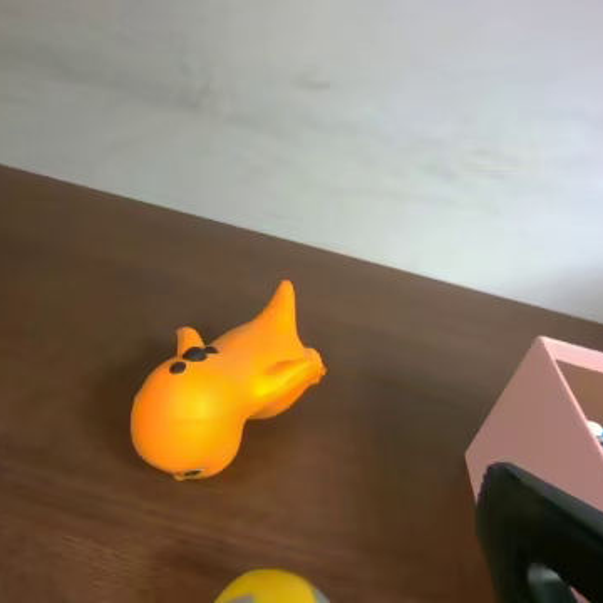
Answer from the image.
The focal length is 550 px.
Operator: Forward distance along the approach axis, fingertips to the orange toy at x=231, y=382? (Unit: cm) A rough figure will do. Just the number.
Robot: 18
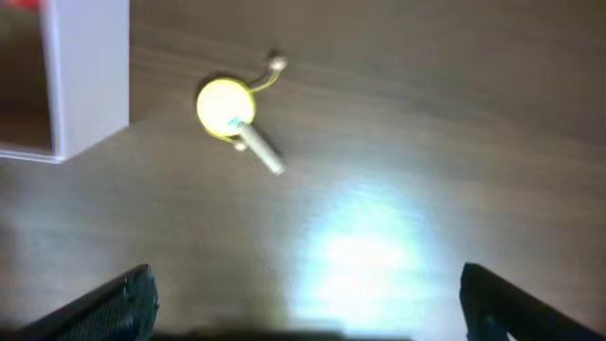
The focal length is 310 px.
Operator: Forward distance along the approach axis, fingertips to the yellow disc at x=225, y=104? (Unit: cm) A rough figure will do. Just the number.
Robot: 21
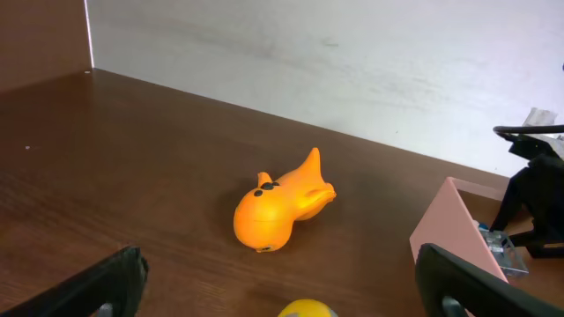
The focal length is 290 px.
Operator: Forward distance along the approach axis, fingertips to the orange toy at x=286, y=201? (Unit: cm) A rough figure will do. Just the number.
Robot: 18
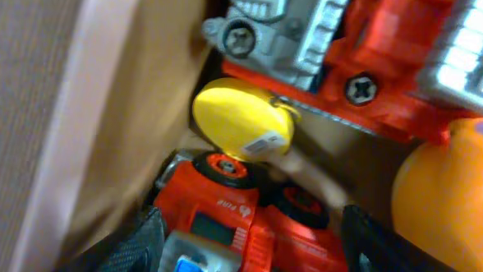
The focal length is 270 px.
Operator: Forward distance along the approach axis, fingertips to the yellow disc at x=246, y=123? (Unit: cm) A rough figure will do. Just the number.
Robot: 4
